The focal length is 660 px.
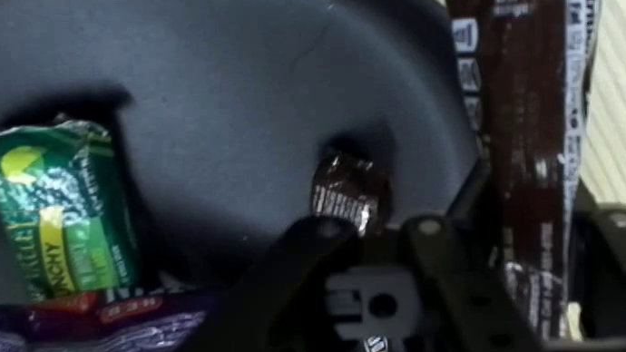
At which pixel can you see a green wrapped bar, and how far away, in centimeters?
[63, 212], 25.7 centimeters

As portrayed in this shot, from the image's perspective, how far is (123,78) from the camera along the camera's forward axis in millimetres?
256

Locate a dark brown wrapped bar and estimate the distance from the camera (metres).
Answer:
(519, 59), 0.118 metres

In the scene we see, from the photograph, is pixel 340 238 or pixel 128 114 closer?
pixel 340 238

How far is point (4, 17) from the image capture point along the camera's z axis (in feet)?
0.802

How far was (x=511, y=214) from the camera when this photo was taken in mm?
133

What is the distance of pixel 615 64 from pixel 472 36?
15.7cm

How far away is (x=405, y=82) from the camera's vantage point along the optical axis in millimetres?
254

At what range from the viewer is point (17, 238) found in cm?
26.2

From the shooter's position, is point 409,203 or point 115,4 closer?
point 115,4

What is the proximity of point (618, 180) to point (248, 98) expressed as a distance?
0.162 m

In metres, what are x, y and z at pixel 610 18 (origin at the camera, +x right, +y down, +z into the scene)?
(0.114, -0.060, 0.240)

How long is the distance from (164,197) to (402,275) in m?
0.181

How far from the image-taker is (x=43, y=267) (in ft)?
0.882

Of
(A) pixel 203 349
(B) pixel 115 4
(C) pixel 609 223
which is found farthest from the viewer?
(B) pixel 115 4

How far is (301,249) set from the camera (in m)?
0.122

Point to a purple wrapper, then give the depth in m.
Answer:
(72, 344), 0.264 m

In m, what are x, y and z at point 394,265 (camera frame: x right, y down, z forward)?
(0.015, 0.016, 0.121)

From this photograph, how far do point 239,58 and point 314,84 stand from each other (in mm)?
30

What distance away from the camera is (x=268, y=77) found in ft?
0.835
